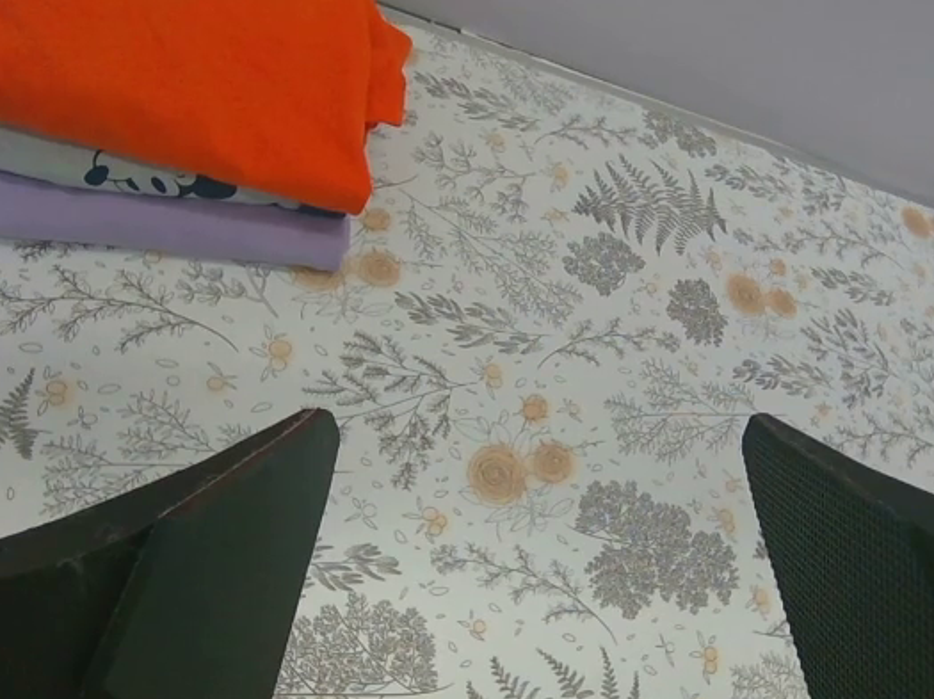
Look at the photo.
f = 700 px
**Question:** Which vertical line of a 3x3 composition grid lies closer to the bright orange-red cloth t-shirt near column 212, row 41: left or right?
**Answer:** left

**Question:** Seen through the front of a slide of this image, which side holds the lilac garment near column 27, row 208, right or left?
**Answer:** left

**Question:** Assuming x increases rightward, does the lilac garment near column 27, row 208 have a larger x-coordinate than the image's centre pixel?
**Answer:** no

